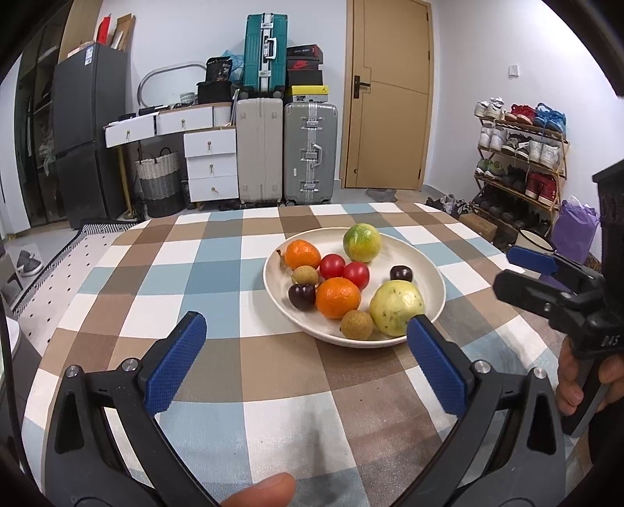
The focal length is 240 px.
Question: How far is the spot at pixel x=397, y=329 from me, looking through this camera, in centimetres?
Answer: About 20.4 centimetres

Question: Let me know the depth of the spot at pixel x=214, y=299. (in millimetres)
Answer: About 283 millimetres

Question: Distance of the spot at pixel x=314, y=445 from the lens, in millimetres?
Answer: About 139 millimetres

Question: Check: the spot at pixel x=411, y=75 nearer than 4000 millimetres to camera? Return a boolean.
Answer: True

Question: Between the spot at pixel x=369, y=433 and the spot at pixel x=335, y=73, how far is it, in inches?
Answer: About 98.1 inches

